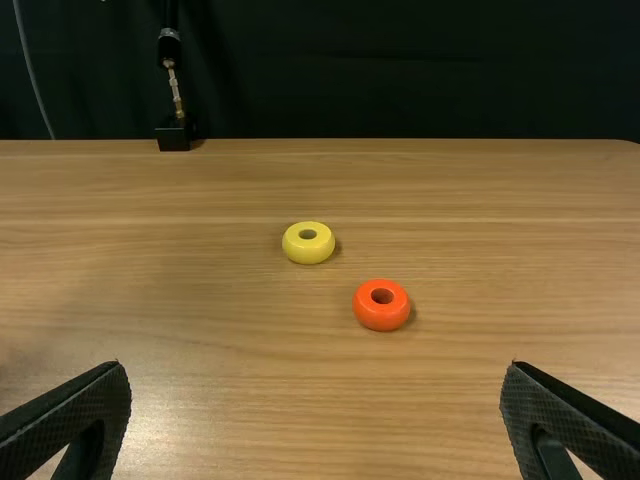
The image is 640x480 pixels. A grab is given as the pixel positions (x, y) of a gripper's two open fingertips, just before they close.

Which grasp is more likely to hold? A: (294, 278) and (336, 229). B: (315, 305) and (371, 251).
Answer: A

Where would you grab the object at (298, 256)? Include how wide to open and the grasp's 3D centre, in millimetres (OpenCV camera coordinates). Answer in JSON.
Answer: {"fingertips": [[271, 250], [344, 248]], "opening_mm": 69, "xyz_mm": [-5, 7, 367]}

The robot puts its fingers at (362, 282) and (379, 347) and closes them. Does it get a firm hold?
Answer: Yes

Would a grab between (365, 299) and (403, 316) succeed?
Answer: No

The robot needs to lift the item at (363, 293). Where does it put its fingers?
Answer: [[339, 305], [422, 318]]

